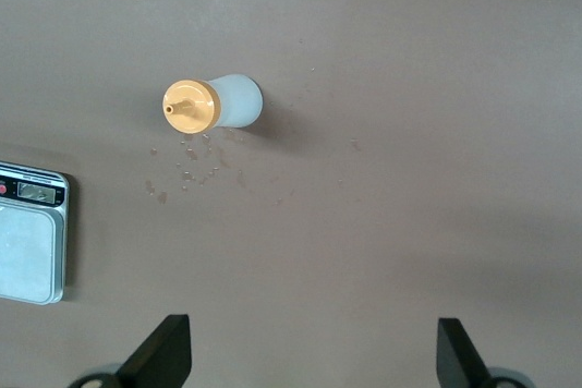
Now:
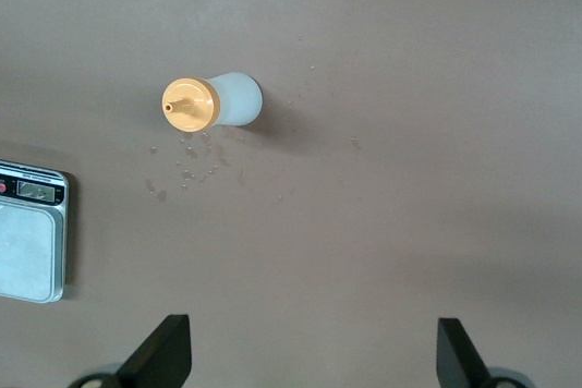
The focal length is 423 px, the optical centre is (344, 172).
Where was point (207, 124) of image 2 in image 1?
[208, 126]
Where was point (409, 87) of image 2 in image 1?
[409, 89]
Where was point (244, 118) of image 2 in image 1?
[245, 119]
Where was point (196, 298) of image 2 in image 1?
[197, 298]
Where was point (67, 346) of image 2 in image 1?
[67, 347]
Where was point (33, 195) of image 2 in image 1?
[33, 197]
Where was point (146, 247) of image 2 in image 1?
[146, 249]
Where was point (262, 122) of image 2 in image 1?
[262, 124]
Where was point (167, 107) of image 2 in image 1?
[167, 109]
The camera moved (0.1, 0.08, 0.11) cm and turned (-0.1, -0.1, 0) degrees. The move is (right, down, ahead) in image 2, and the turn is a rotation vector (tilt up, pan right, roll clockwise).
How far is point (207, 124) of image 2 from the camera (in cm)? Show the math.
Match in image 1: (208, 126)
Lens distortion: small
Corrected for the turn = (208, 126) rotated by (0.1, 0.1, 0) degrees = (209, 125)
Parallax in x = 209 - 207 = 2 px, too small to triangulate
Depth by eye: about 42.1 cm
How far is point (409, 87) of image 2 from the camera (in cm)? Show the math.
Match in image 1: (409, 89)
Lens distortion: small
Corrected for the turn = (409, 89) rotated by (0.1, 0.1, 0) degrees = (410, 88)
Parallax in x = 410 - 409 = 1 px, too small to triangulate
Depth by eye: about 55.4 cm
